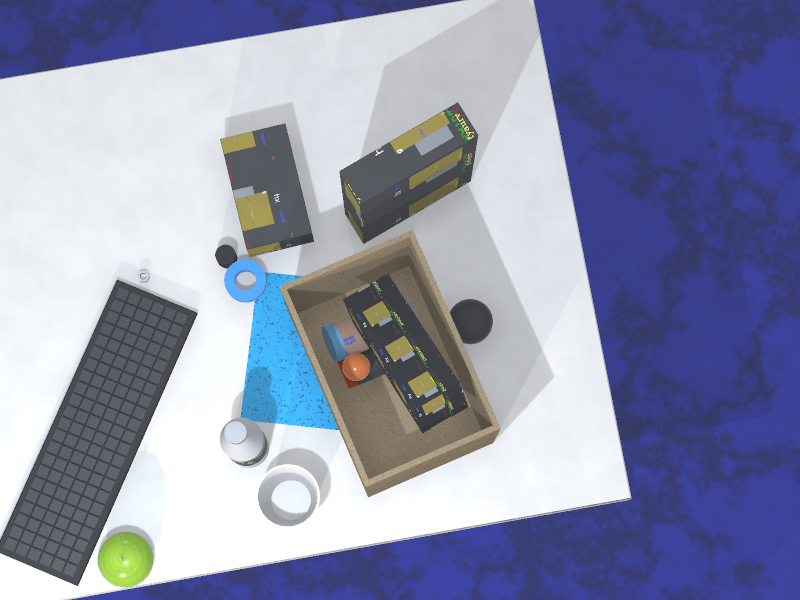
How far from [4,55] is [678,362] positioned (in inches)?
54.84

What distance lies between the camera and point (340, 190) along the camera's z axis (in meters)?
2.849

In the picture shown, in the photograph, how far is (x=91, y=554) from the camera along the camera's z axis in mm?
2752

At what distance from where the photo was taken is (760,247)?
3526 millimetres

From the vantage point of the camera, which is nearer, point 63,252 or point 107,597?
point 63,252

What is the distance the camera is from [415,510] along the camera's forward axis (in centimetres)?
276.9

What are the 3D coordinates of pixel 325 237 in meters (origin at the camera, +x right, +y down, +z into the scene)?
(-0.112, -0.094, 2.837)

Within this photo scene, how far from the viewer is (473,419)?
2787mm

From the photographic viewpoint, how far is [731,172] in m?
3.550

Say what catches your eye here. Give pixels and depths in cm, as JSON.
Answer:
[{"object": "cap", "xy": [225, 256], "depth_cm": 280.1}]

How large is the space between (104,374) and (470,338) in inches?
21.30

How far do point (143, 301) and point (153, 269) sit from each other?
0.055 meters

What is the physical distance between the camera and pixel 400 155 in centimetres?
257.2

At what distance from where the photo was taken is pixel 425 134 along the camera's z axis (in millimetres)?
2577

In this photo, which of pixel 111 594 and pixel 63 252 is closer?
pixel 63 252

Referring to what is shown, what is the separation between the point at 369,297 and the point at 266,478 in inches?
11.96

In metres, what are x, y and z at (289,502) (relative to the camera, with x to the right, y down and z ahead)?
(-0.162, 0.296, 2.767)

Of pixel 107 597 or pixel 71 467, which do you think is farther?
pixel 107 597
